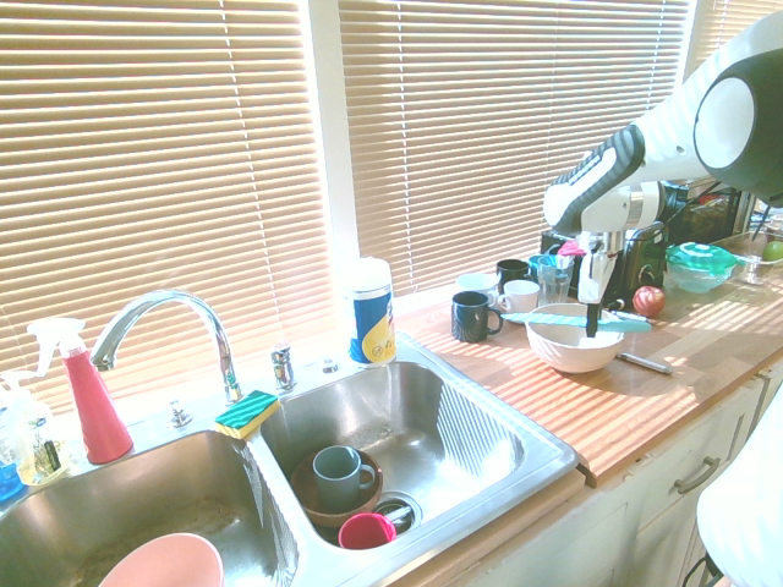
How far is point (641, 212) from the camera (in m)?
0.74
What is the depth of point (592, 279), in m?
0.83
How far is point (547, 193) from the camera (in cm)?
78.1
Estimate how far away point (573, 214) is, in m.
0.73
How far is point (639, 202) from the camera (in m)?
0.74
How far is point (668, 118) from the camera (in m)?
0.55
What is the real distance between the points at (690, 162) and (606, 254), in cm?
33.1
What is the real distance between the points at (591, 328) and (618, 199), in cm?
29.3
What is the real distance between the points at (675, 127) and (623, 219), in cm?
22.7
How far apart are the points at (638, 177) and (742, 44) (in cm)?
18.2
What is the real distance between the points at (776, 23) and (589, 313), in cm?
56.8
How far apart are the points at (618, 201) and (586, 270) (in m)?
0.13
